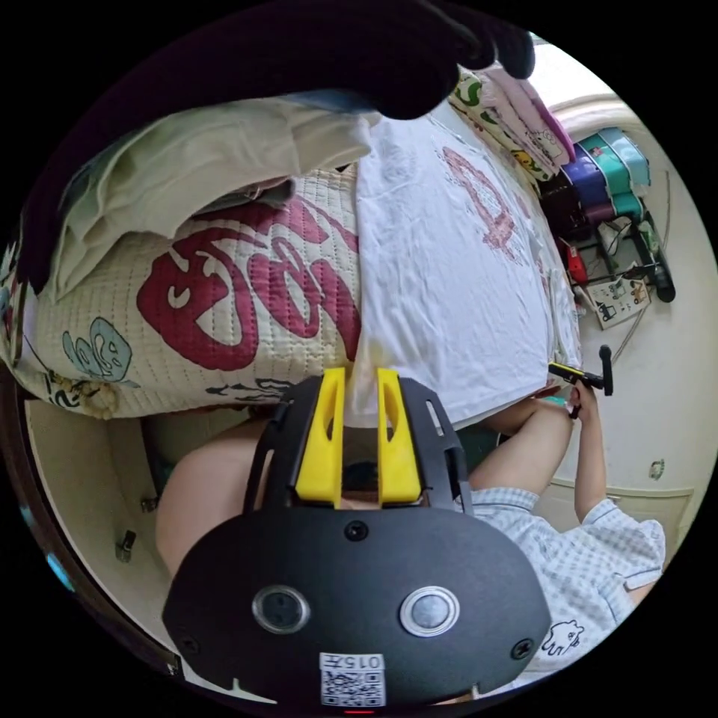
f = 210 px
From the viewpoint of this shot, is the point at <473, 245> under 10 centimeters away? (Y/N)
N.
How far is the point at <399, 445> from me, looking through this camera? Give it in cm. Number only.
7.6
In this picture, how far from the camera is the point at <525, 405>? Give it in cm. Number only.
51.3
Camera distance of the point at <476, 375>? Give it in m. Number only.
0.241
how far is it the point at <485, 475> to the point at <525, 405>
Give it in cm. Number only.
25.1
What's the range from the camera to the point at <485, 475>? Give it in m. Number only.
0.436
